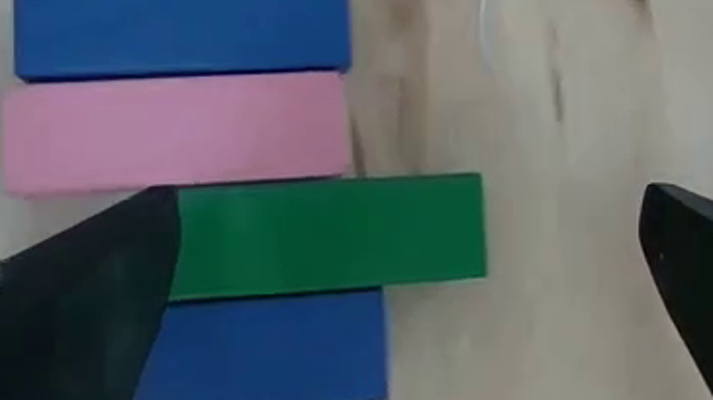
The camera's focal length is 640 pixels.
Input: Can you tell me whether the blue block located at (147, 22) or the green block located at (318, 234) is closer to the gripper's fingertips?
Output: The green block.
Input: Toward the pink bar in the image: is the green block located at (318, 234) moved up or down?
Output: Up.
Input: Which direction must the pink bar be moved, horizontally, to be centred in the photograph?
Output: Right.
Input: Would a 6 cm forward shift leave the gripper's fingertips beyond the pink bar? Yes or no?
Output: Yes.
